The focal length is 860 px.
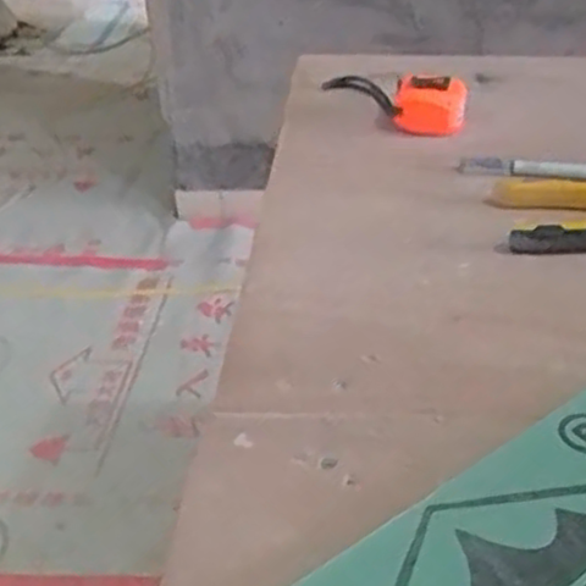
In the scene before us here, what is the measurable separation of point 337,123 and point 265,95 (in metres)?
1.229

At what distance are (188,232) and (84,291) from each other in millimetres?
311

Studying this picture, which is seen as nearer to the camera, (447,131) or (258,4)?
(447,131)

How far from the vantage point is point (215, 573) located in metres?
0.377

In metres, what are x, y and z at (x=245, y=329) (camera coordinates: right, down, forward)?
(-0.029, 0.023, 0.541)

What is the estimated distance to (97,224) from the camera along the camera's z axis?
227.4cm

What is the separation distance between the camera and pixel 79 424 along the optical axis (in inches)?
63.47

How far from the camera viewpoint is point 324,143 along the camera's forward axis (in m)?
0.791

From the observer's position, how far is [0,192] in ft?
7.901

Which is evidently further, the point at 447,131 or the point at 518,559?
the point at 447,131

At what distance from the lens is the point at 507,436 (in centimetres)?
44.3

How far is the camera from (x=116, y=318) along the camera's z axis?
192.3 centimetres

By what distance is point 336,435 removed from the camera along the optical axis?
17.98 inches

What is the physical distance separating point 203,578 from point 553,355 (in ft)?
0.833

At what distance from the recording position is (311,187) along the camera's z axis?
0.721m

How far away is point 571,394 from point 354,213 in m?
0.281

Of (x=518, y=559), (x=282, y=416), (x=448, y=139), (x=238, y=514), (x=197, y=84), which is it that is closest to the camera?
(x=518, y=559)

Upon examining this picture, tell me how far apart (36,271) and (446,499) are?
1853 mm

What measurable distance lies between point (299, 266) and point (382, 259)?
2.50 inches

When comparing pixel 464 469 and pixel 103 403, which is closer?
pixel 464 469

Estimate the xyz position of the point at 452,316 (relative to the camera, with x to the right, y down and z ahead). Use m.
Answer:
(0.104, 0.015, 0.552)

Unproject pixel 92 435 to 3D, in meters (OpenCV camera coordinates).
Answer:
(-0.369, 0.263, 1.603)

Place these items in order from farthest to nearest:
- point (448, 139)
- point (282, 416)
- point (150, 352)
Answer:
point (150, 352), point (448, 139), point (282, 416)
